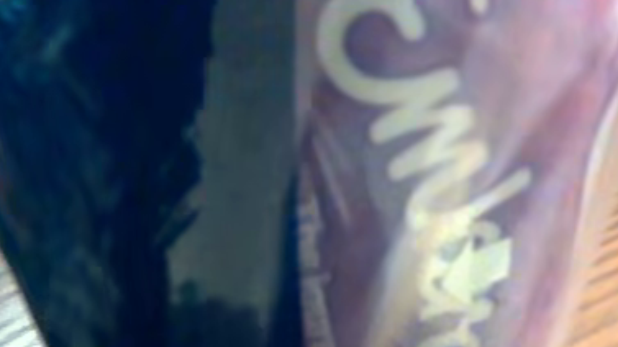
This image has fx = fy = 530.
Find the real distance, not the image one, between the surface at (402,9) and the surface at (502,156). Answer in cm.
about 4.1cm

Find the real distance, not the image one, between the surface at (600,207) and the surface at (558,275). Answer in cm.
about 2.0cm

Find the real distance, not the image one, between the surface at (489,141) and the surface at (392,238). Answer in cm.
about 3.1cm

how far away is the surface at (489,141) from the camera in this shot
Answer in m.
about 0.119m

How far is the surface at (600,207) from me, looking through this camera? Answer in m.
about 0.129m

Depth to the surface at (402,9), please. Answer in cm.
about 10.7cm

